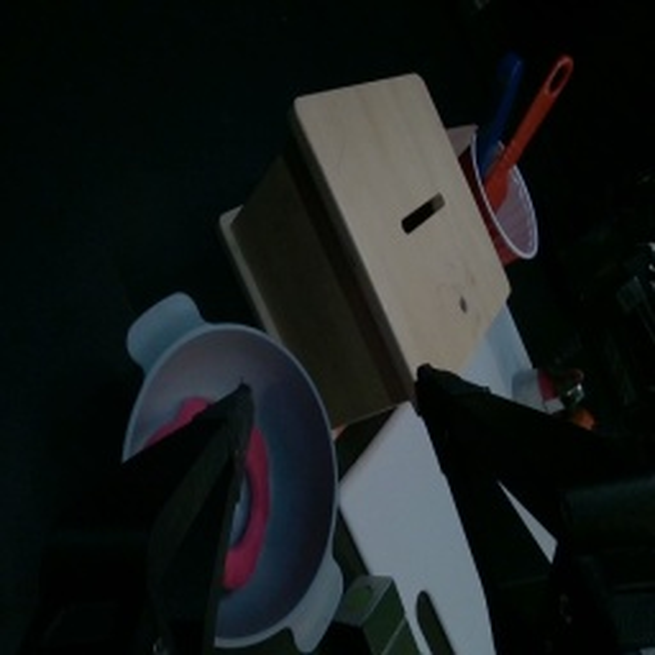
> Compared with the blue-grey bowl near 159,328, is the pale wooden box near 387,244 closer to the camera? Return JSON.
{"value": false}
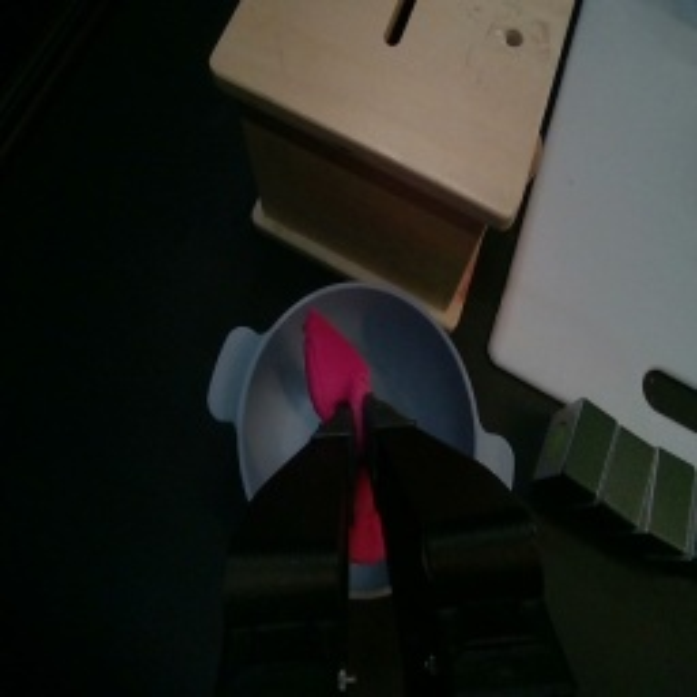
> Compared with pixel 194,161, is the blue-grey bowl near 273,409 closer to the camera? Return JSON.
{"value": true}
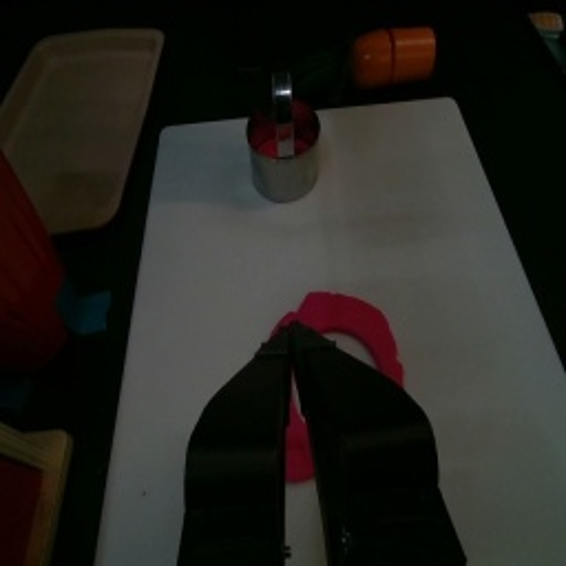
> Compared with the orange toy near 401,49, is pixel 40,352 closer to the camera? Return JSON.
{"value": true}
